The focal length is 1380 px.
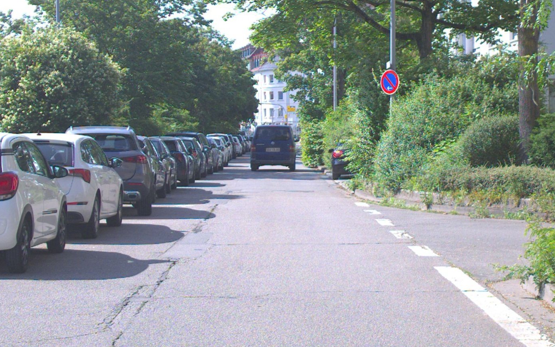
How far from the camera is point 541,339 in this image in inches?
400

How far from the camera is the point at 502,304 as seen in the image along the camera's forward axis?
39.8 feet

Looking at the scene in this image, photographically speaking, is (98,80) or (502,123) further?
(98,80)

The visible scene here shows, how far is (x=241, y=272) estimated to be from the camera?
15.1m

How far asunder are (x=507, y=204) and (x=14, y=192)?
1320 centimetres

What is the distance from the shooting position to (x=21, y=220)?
14214mm

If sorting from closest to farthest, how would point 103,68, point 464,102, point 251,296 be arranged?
point 251,296 < point 464,102 < point 103,68

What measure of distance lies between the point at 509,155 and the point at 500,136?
52cm

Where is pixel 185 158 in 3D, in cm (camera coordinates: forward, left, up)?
(3680, 245, 39)

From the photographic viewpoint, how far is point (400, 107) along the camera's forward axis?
112ft

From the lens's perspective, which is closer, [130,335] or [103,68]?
[130,335]

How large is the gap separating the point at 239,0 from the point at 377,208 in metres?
11.7

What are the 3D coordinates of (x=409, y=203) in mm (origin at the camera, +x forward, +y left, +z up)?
(28852, -2769, -628)

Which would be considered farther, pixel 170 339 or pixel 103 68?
pixel 103 68

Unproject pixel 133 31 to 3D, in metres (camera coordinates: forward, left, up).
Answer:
(49.68, 5.19, 5.10)

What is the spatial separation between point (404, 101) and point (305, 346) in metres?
23.9

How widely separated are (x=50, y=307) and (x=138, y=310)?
797 millimetres

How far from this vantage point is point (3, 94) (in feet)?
112

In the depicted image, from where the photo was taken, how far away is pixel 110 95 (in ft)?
109

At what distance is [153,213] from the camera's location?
81.4 feet

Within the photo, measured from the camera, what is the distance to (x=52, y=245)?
1546cm

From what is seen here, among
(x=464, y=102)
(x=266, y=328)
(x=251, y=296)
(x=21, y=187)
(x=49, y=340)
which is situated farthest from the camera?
(x=464, y=102)

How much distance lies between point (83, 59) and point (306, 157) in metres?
24.8
